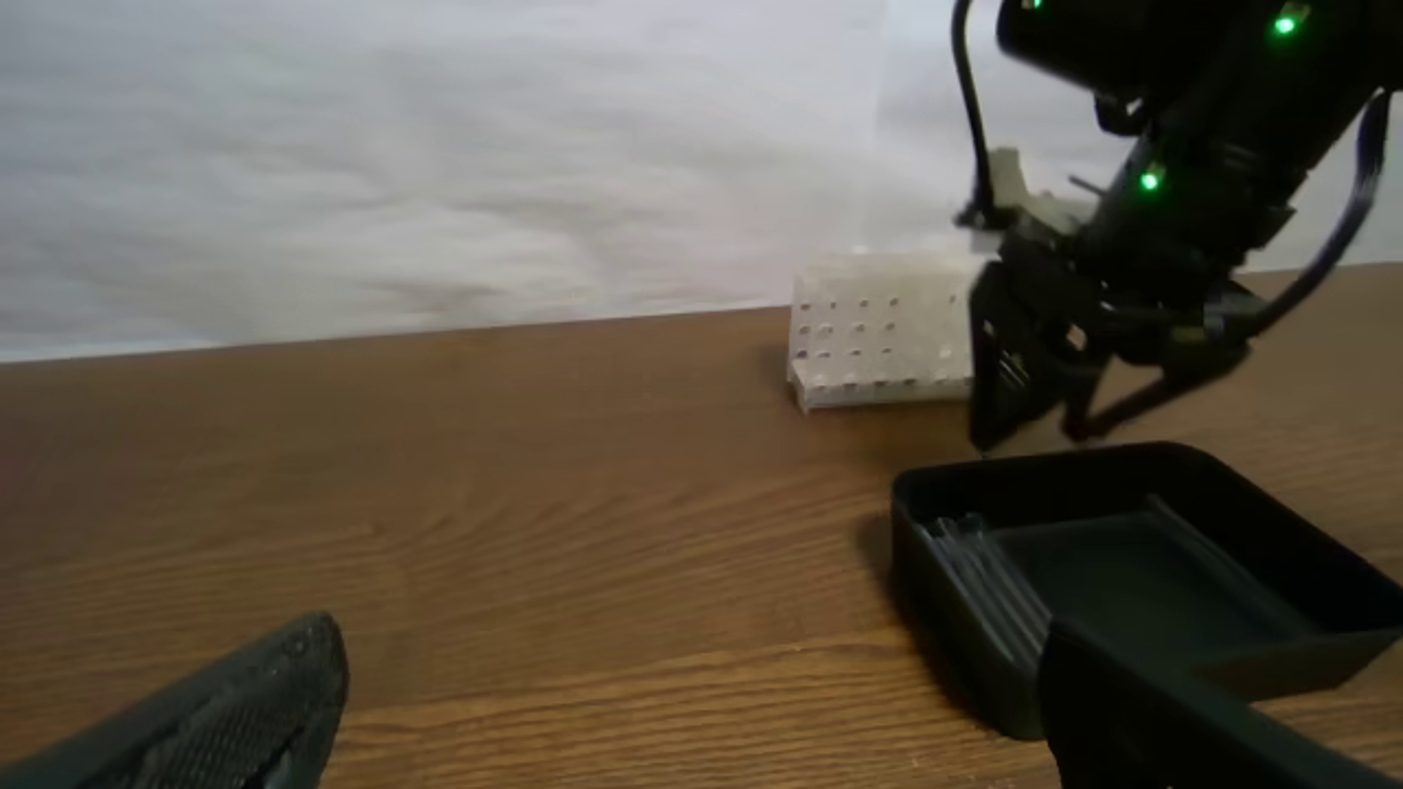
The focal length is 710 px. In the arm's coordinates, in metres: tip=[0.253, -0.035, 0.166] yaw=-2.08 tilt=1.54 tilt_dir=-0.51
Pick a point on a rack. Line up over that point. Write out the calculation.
Rack: pixel (880, 329)
Going straight down, the gripper lands: below the image
Offset right in the image ≈ 0.119 m
Offset up in the image ≈ 0.379 m
Image right, in the arm's axes = (cos(yaw), sin(yaw)) = (cos(-2.08), sin(-2.08)) = (-0.487, -0.873)
Image up, in the arm's axes = (-sin(yaw), cos(yaw)) = (0.873, -0.487)
Move = offset right × image right + offset up × image up = 0.119 × (-0.487, -0.873) + 0.379 × (0.873, -0.487) = (0.273, -0.288) m
New position = tip + move = (0.253, -0.035) + (0.273, -0.288) = (0.526, -0.323) m
Length of the move = √(0.273² + (-0.288)²) = 0.397 m
Lined up already (within 0.02 m)? 0.397 ≥ 0.02, so no
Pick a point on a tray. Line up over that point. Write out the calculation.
Tray: pixel (1228, 494)
Going straight down, the gripper lands: below the image
Offset right in the image ≈ 0.269 m
Offset up in the image ≈ 0.230 m
Image right, in the arm's axes = (cos(yaw), sin(yaw)) = (cos(-2.08), sin(-2.08)) = (-0.487, -0.873)
Image up, in the arm's axes = (-sin(yaw), cos(yaw)) = (0.873, -0.487)
Move = offset right × image right + offset up × image up = 0.269 × (-0.487, -0.873) + 0.230 × (0.873, -0.487) = (0.070, -0.347) m
New position = tip + move = (0.253, -0.035) + (0.070, -0.347) = (0.323, -0.382) m
Length of the move = √(0.070² + (-0.347)²) = 0.354 m
Lined up already (within 0.02 m)? 0.354 ≥ 0.02, so no
